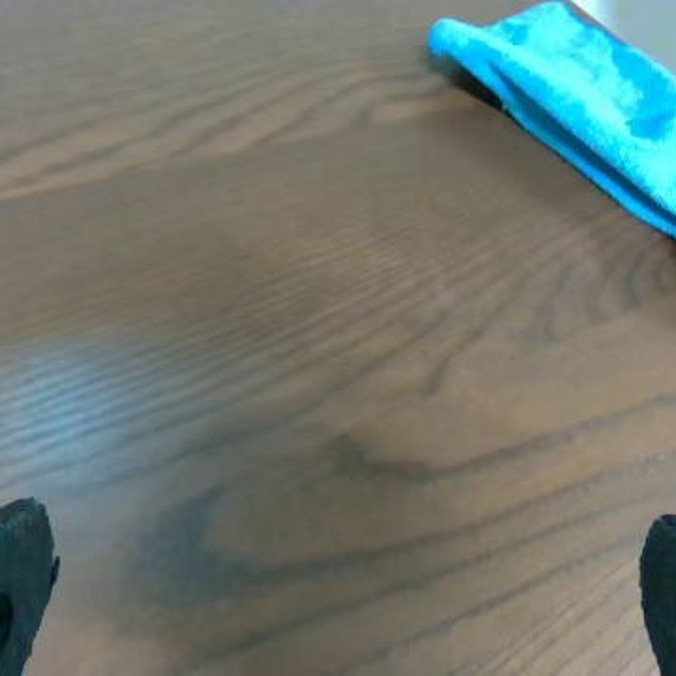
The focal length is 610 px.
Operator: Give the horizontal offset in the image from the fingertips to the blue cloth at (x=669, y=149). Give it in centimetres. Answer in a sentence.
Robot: For the fingers to line up with the blue cloth at (x=669, y=149), the hand should shift 19.6 centimetres right.
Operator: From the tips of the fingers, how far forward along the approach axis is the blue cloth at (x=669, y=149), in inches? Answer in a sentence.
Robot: The fingertips would come level with the blue cloth at (x=669, y=149) after a forward move of 12.2 inches.
